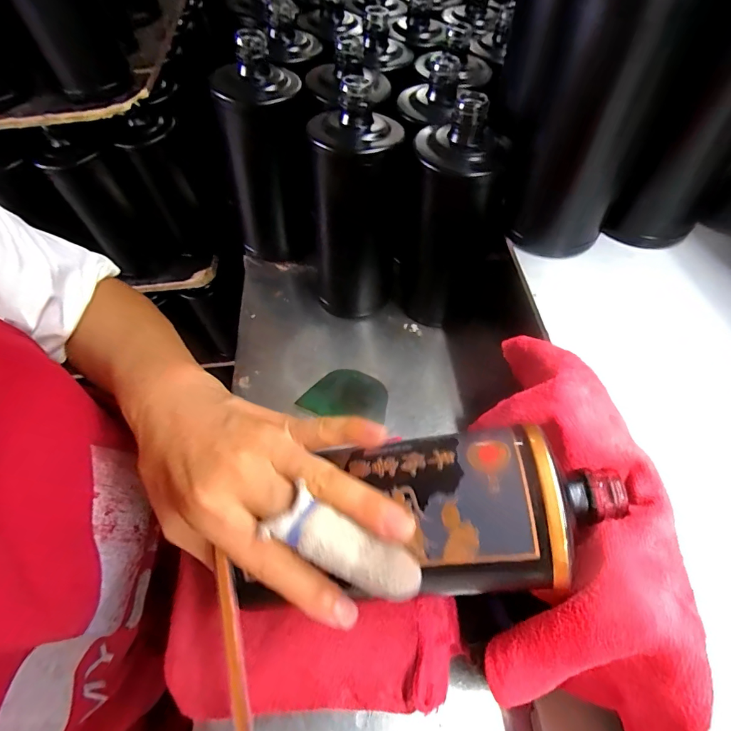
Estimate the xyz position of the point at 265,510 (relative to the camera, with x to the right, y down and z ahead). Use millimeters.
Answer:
(-44, 64, 183)

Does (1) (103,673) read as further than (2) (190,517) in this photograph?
Yes

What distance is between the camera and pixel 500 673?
20.3 cm

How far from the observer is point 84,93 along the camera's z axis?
1.531 ft

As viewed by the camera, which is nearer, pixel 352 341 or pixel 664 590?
pixel 664 590

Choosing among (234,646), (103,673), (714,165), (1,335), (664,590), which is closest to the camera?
(664,590)

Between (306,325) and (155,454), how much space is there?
250 millimetres

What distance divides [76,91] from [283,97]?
9.83 inches

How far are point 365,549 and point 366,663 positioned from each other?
11.5cm

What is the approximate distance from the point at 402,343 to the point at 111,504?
0.28 meters

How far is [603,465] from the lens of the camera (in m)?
0.20

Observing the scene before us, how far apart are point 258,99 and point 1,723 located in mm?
443

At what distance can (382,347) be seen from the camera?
1.381 ft

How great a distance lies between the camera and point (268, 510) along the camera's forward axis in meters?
0.18

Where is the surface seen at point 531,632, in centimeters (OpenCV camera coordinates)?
(8.1, 13.0, 19.2)

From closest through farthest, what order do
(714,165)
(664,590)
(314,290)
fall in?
(664,590) < (714,165) < (314,290)

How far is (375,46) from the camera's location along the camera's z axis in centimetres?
43.1

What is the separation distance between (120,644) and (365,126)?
424 millimetres

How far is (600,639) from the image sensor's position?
0.17 meters

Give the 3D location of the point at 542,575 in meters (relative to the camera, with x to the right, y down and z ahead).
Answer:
(0.084, 0.100, 0.190)

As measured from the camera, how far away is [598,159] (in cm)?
34.4

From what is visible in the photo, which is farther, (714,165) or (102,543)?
(714,165)

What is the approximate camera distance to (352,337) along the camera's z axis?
0.43 metres
